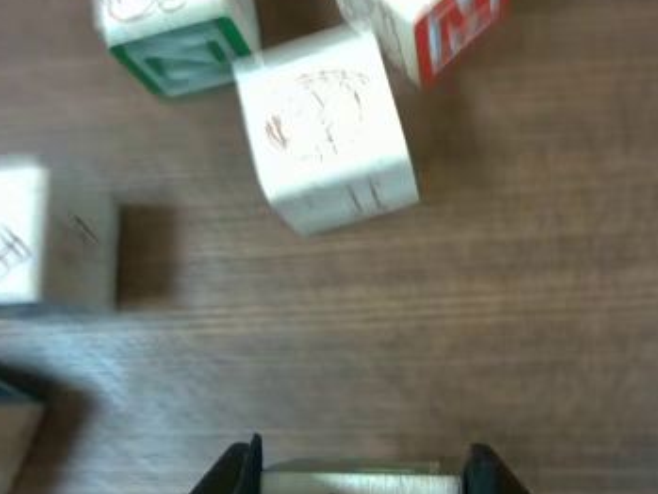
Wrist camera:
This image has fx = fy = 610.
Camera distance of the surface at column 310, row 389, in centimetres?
Estimated at 14.4 cm.
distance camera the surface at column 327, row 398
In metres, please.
I'd say 0.143 m.
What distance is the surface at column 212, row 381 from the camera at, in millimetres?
150 mm.
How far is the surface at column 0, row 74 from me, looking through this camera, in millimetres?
Close to 183 mm.
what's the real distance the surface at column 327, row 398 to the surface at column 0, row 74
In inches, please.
They're about 5.3 in apart.
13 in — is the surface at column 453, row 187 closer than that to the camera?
Yes
